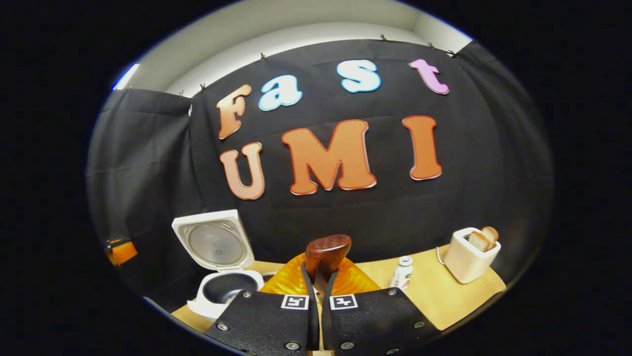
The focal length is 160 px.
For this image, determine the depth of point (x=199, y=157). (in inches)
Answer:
34.1
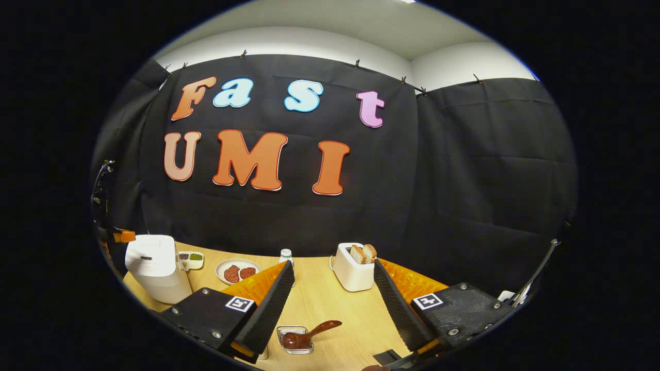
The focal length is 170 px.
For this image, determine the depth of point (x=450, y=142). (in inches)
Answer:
30.2
